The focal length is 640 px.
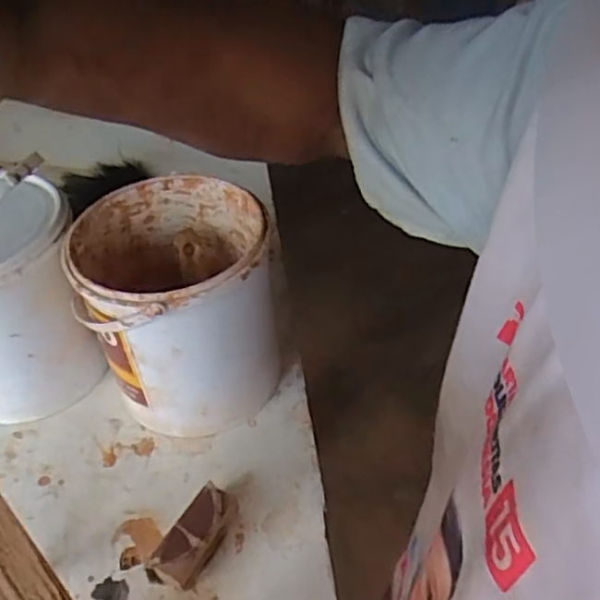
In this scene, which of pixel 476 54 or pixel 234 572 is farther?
pixel 234 572

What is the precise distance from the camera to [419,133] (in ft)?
1.041

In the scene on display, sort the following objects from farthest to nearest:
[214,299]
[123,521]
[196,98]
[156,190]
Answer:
[156,190] → [123,521] → [214,299] → [196,98]

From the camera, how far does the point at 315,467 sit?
23.98 inches

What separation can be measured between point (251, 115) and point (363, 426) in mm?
1495

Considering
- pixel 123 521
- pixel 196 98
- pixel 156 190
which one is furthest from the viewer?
pixel 156 190

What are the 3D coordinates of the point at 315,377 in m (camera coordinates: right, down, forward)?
(0.041, 0.208, 1.741)

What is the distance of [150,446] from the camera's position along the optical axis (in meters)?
0.637

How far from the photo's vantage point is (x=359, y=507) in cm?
163.7

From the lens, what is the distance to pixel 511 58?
29.1 cm

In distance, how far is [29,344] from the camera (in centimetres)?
60.9

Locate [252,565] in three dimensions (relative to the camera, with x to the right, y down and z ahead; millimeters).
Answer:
(-40, 224, 543)

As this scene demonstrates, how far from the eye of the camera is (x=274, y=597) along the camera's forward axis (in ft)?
1.721

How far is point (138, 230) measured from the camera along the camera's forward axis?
66.2cm

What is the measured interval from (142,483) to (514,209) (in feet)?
1.466

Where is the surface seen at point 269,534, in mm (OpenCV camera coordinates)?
(-27, 205, 562)

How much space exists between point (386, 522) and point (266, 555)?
116.0 centimetres

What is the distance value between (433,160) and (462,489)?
6.66 inches

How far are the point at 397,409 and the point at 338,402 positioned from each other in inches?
6.75

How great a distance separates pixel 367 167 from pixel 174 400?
330mm

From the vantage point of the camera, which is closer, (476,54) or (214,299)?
(476,54)

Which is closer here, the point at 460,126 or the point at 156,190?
the point at 460,126

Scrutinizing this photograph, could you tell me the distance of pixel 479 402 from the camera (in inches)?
14.75
